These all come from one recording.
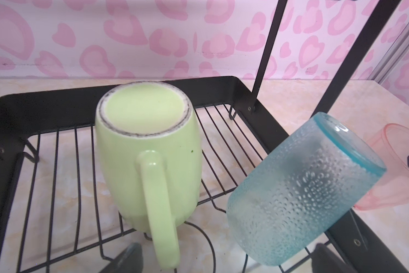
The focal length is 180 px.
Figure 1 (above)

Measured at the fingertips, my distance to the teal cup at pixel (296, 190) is 2.6 in.
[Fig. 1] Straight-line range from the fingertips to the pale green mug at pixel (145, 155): 2.6 in.
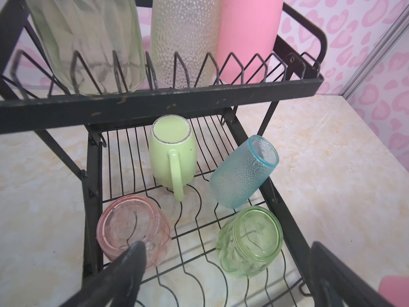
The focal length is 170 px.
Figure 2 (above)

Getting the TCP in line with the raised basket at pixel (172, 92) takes 1.4 in left and 2.7 in up.
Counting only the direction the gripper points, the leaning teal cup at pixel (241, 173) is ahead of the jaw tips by 6.4 in.
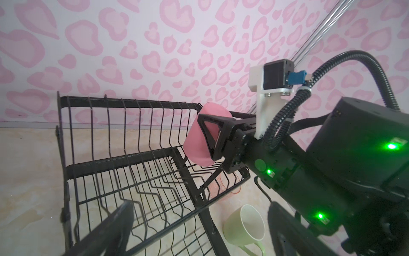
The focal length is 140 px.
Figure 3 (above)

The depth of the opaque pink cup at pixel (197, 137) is 10.6 in.
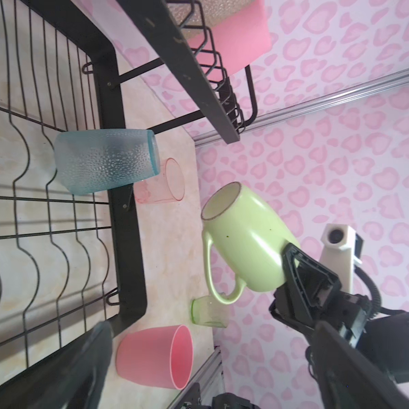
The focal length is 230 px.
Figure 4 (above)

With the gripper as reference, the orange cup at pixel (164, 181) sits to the left.
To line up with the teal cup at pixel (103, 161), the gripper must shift left.
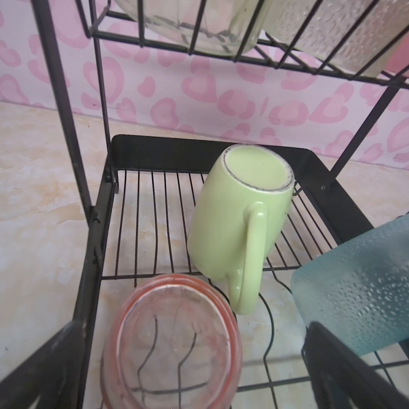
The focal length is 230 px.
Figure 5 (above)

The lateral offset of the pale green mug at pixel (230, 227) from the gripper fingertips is 1.2 in right.
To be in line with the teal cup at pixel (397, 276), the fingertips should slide 5.6 in right.
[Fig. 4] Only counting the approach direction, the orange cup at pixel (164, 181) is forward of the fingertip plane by 13.3 in.
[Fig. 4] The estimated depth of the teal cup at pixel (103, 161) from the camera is 11.0 in.
